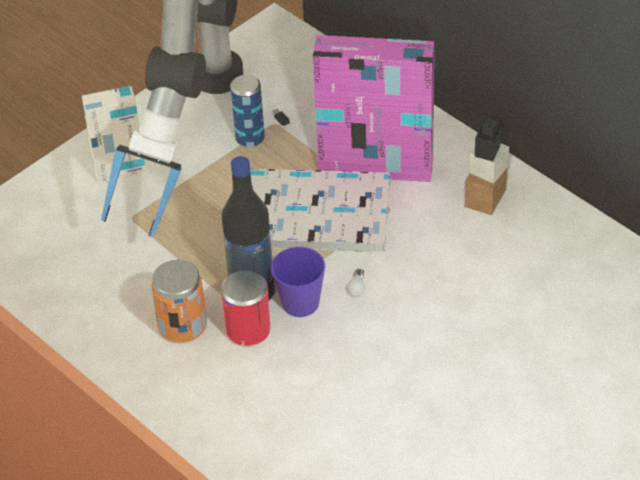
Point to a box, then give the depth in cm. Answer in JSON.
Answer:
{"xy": [112, 130], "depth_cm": 333.0}

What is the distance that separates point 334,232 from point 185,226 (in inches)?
10.29

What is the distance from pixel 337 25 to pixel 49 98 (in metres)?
0.96

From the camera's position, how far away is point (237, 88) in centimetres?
336.9

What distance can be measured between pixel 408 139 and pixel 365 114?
90mm

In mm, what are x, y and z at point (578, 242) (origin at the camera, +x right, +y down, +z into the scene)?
(438, 4, 3277)

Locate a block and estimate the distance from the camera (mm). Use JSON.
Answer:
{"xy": [484, 193], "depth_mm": 3294}

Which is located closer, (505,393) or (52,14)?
(505,393)

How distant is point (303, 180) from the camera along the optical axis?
3371 mm

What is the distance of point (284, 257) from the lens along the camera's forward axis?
10.408 ft

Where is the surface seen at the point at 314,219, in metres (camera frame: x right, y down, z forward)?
(-0.009, -0.035, 3.307)

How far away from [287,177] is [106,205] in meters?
0.35

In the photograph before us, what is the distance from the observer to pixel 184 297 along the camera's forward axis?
3.08 m

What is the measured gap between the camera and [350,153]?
132.12 inches

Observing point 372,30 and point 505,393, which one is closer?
point 505,393

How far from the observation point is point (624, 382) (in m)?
3.07

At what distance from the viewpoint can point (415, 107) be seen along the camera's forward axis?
3256mm

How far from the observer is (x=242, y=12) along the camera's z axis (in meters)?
4.65
